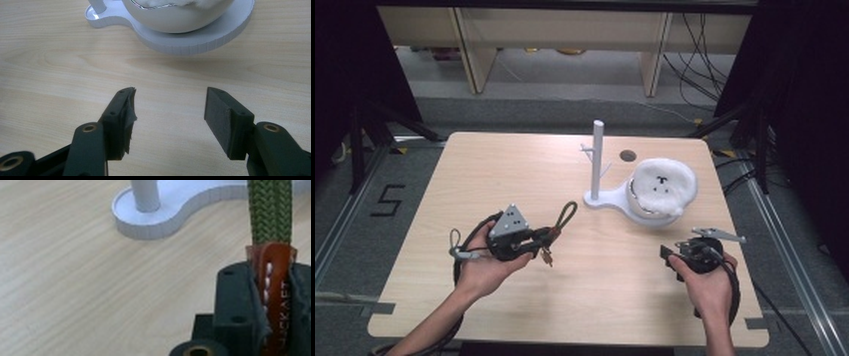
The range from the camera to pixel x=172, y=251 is 29.4 centimetres.
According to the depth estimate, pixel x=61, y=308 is 26.7 centimetres from the camera.
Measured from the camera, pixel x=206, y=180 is 32.8 centimetres away.
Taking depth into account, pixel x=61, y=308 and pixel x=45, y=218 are 10.0 centimetres apart.
